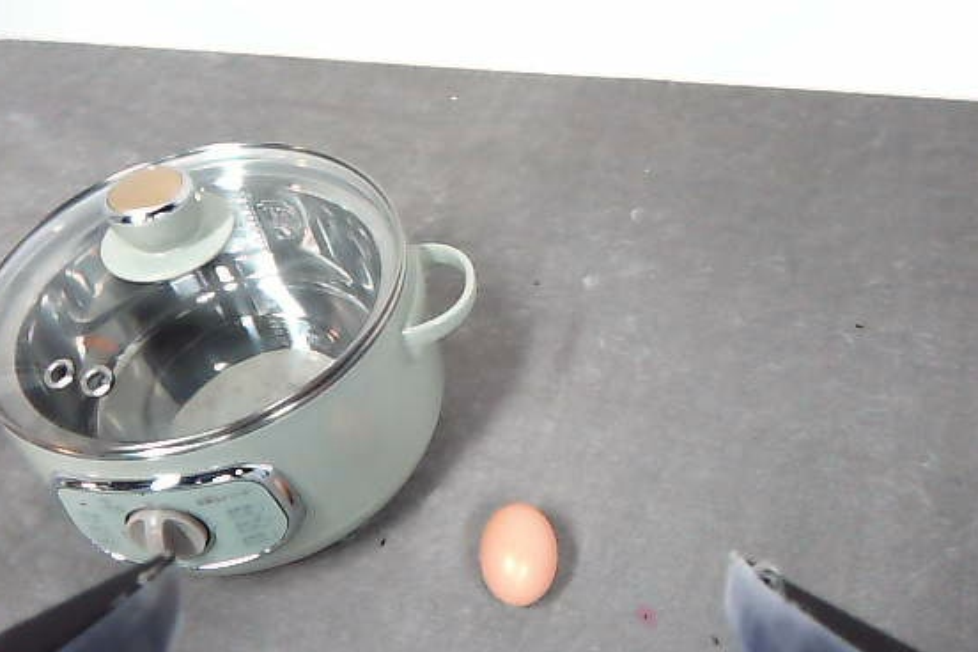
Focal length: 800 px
> Are the jaws nearer the lid seen at x=208, y=284 or the knob seen at x=158, y=530?
(1) the knob
(2) the lid
1
> Is the egg seen at x=520, y=541 leftwards compared to the claw?
(1) Yes
(2) No
2
> The pot seen at x=204, y=349: how far in front of the fingers, along the direction the hand points?
(1) 205 millimetres
(2) 106 millimetres
(3) 394 millimetres
3
> How far forward of the tool tip is the egg seen at x=520, y=541, along the tool axis?
(1) 484 millimetres
(2) 139 millimetres
(3) 260 millimetres
3
> Is it a move to the right to line the TCP up with the pot seen at x=204, y=349?
(1) Yes
(2) No
2
